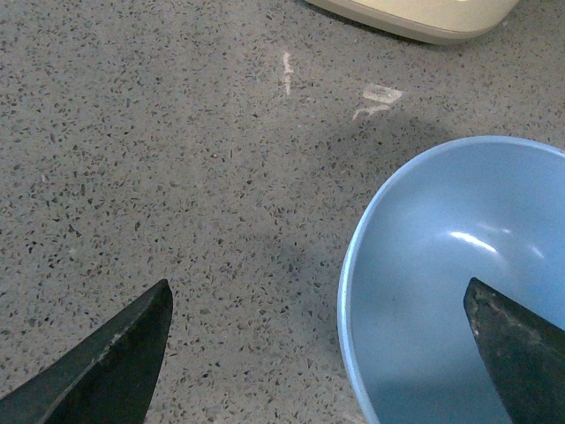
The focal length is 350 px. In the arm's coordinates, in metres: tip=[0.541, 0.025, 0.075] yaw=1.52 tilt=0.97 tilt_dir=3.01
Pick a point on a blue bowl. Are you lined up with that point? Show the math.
Blue bowl: pixel (473, 208)
Going straight down, the gripper lands at: (282, 323)
Gap right in the image ≈ 0.089 m
Gap up in the image ≈ 0.054 m
Image right, in the arm's axes = (cos(yaw), sin(yaw)) = (cos(1.52), sin(1.52)) = (0.051, 0.999)
Image up, in the arm's axes = (-sin(yaw), cos(yaw)) = (-0.999, 0.051)
Move = gap right × image right + gap up × image up = 0.089 × (0.051, 0.999) + 0.054 × (-0.999, 0.051) = (-0.049, 0.092) m
Target = tip + move = (0.541, 0.025) + (-0.049, 0.092) = (0.492, 0.117) m
Distance to move = √((-0.049)² + 0.092²) = 0.104 m
Lined up (within 0.02 m)? 0.104 ≥ 0.02, so no
